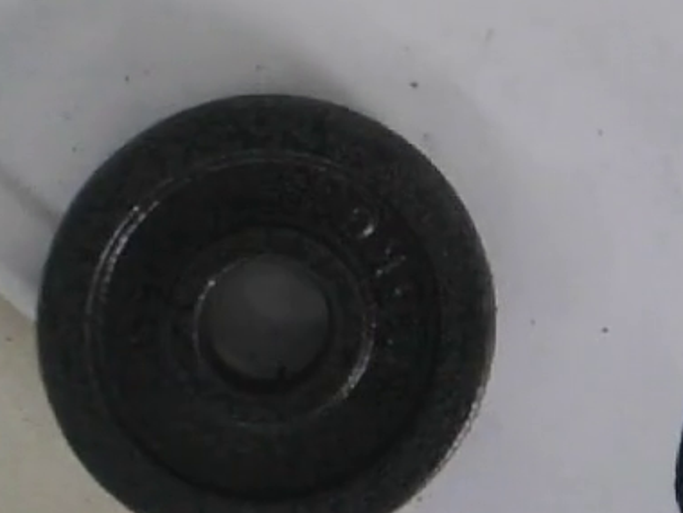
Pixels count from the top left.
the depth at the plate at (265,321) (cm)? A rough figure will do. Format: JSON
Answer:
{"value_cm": 19}
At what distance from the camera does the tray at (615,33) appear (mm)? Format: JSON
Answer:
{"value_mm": 187}
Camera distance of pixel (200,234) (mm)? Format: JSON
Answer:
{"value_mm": 181}
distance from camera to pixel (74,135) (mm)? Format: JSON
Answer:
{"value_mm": 195}
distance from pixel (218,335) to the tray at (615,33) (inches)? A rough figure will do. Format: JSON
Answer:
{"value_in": 4}
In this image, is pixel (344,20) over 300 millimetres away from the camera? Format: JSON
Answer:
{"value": false}
